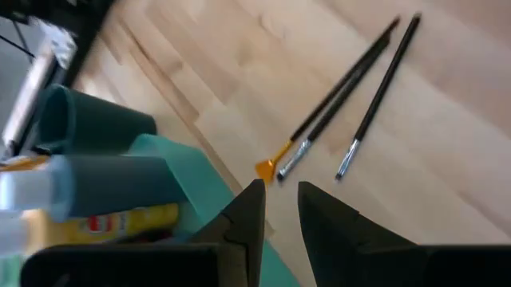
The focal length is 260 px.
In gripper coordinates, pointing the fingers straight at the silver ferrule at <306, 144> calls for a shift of 33 millimetres to the right and 24 millimetres down.
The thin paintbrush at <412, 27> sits 182 millimetres from the gripper's fingertips.
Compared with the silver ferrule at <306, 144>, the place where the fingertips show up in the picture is lower.
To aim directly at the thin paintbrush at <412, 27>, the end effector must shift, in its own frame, up.
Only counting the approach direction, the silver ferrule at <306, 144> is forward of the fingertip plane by 126 millimetres.
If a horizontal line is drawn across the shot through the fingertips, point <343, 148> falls above it.
